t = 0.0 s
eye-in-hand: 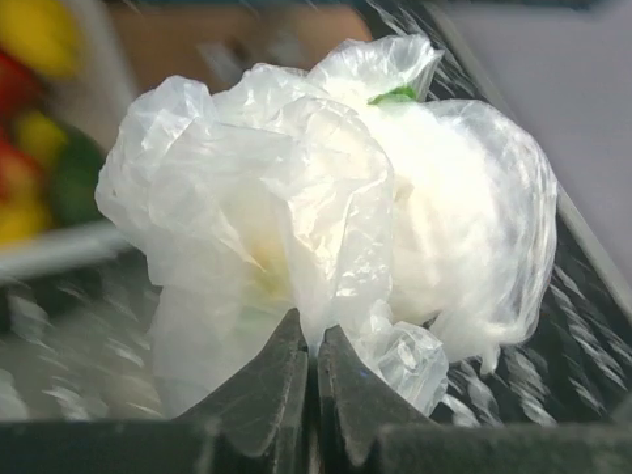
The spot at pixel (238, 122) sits 15cm from the camera.
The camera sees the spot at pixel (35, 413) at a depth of 41cm.
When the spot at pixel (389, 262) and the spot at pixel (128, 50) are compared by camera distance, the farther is the spot at pixel (128, 50).
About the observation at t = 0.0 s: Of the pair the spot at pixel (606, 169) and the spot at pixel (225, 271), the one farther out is the spot at pixel (606, 169).
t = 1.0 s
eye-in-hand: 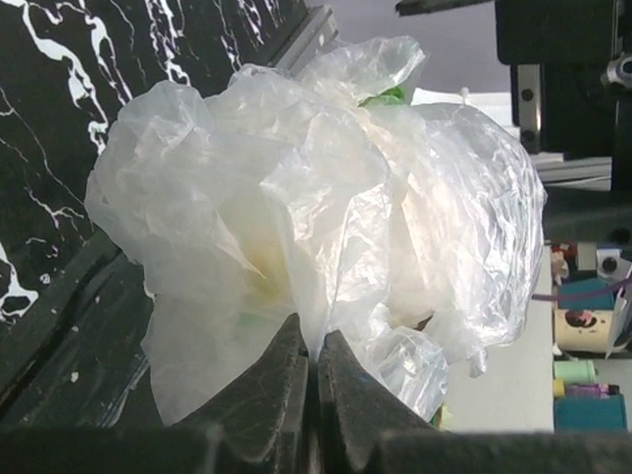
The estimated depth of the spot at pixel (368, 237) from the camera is 14cm.
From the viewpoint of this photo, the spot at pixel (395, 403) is 8cm away.
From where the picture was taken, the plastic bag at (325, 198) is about 14cm away.
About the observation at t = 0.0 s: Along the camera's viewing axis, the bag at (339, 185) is 14cm out.
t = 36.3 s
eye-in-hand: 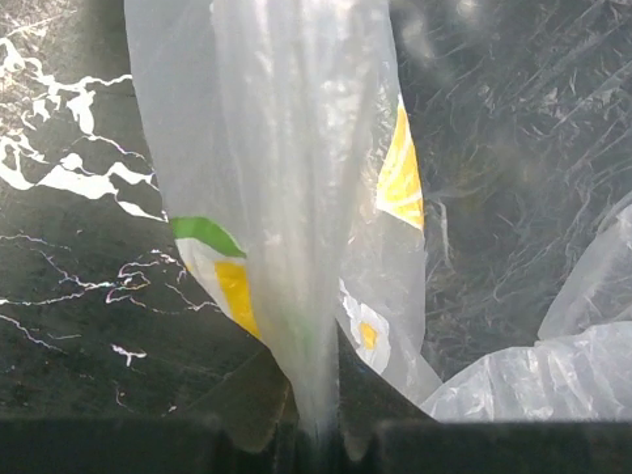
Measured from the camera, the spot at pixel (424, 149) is 33cm away.
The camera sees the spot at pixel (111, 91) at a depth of 26cm.
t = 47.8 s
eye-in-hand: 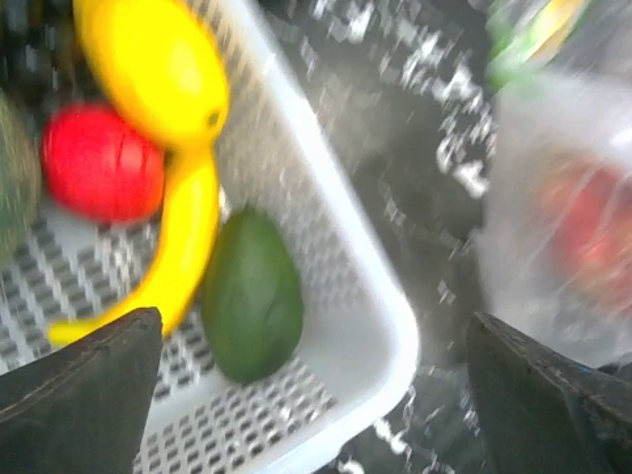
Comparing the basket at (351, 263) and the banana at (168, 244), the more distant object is the banana.
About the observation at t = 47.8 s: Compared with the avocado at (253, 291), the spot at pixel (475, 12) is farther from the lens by 12cm.
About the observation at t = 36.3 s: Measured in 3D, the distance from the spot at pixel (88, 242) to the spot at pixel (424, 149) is 19cm.
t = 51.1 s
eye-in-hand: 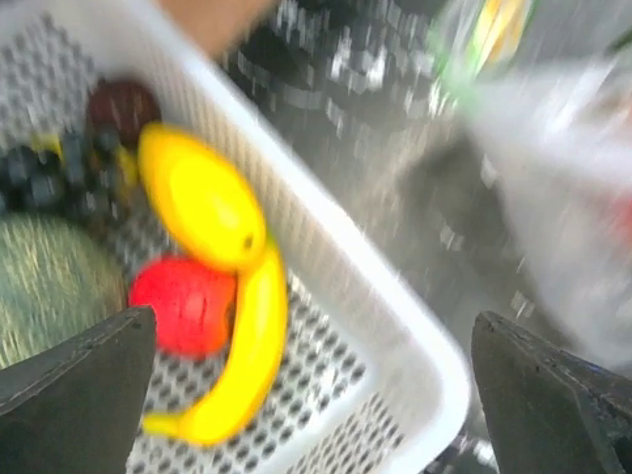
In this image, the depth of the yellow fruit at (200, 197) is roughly 33cm.
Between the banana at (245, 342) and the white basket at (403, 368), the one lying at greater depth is the banana.
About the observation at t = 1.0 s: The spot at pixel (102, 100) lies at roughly 39cm from the camera.
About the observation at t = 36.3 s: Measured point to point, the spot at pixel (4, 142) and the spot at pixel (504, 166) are 27cm apart.
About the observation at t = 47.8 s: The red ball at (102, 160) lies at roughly 29cm from the camera.
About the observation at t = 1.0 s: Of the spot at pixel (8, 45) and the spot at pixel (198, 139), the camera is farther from the spot at pixel (8, 45).
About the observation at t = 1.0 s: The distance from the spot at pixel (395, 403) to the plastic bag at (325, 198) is 7cm.
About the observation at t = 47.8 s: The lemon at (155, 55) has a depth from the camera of 27cm.
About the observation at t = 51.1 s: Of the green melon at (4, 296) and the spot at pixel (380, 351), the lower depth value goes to the green melon at (4, 296).
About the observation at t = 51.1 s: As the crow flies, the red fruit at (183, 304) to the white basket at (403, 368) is 13cm.
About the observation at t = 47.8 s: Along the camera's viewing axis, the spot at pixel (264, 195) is 32cm out.
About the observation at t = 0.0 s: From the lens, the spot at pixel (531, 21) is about 88cm away.
